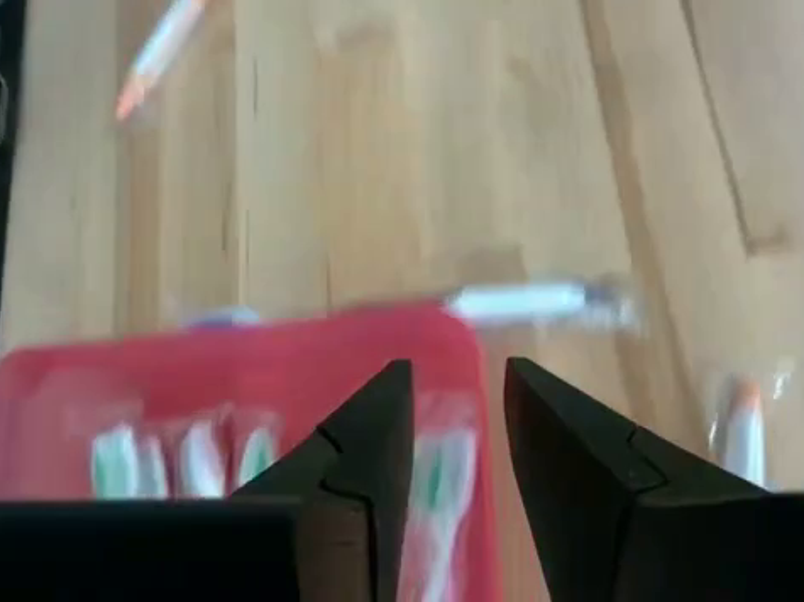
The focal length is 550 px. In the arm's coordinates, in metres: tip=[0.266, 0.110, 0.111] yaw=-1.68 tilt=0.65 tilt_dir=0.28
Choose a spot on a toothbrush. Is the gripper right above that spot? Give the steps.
Toothbrush: at (534, 301)
Where the gripper would land: (526, 407)
Offset right in the picture: about 0.005 m
Offset up in the picture: about 0.042 m
Picture right, in the arm's axes = (cos(yaw), sin(yaw)) = (cos(-1.68), sin(-1.68)) = (-0.109, -0.994)
Picture up, in the arm's axes = (-sin(yaw), cos(yaw)) = (0.994, -0.109)
Move = offset right * picture right + offset up * picture up = 0.005 * (-0.109, -0.994) + 0.042 * (0.994, -0.109) = (0.041, -0.010) m
Goal = tip + move = (0.266, 0.110) + (0.041, -0.010) = (0.307, 0.100) m
Distance to move = sqrt(0.041^2 + (-0.010)^2) = 0.042 m
Lined up (within 0.02 m)? 0.042 >= 0.02, so no
